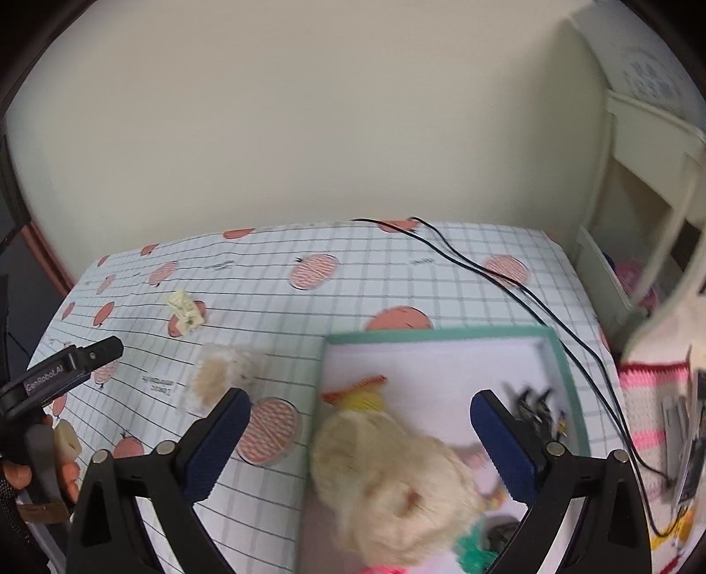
How far is the box at (565, 377) from where the picture was taken?
A: 0.192 meters
B: 0.097 meters
C: 0.024 meters
D: 0.049 meters
A
How far is the fluffy cream pompom at (393, 481) from the box at (565, 377)?
A: 0.187 meters
B: 0.098 meters
A
Can you tell me whether the surface at (470, 122) or the fluffy cream pompom at (393, 481) is closer to the camera?
A: the fluffy cream pompom at (393, 481)
B: the surface at (470, 122)
A
Find the distance between the surface at (226, 155) and the surface at (510, 222).
A: 0.539 meters
B: 0.257 meters
A
If I'm looking through this camera, how far away is the surface at (327, 185)?
A: 0.217 meters
B: 0.433 meters
B
Let me check the distance from the surface at (379, 339) to the surface at (470, 122).
A: 0.544 meters
B: 0.352 meters
C: 0.228 meters
B
Which is the more distant of the surface at (300, 213) and the surface at (241, 270)?
A: the surface at (300, 213)
B: the surface at (241, 270)
A
How far is the surface at (241, 270) located from the surface at (300, 213)?
A: 0.168 meters
B: 0.304 meters
A
